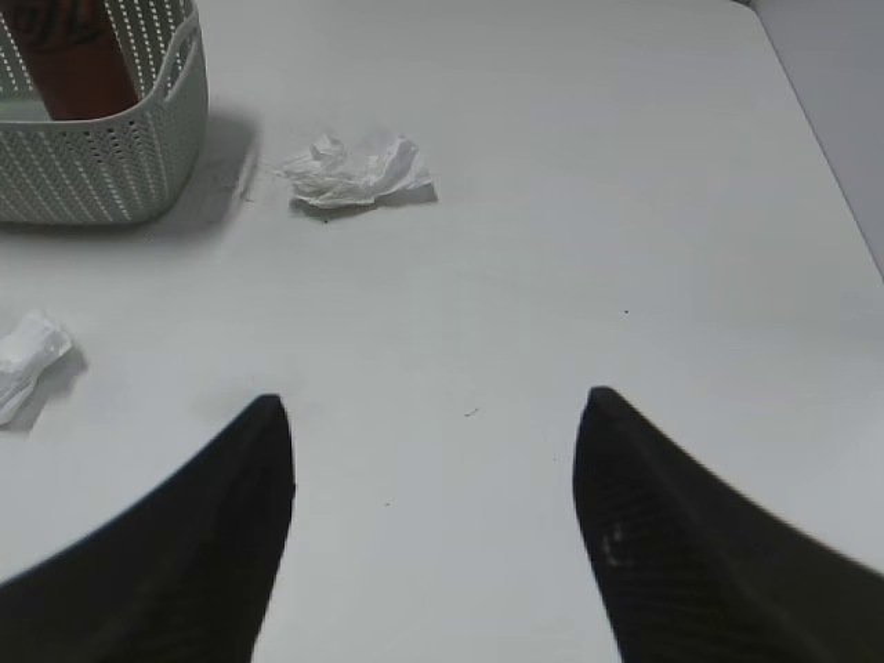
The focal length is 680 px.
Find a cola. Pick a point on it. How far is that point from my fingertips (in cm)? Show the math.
Where the fingertips would meet: at (438, 448), depth ≈ 12.1 cm
Cola: at (76, 54), depth ≈ 37.8 cm
Ahead = object depth - fingertip depth = 37.8 - 12.1 = 25.7 cm
Right of the fingertips ≈ -20.3 cm
Down from the fingertips ≈ -16.5 cm
Total distance = √(ahead² + right² + down²) = √(25.7² + (-20.3)² + (-16.5)²) = 36.7 cm
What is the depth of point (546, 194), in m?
0.467
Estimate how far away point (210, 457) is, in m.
0.095
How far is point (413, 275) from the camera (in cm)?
41.8
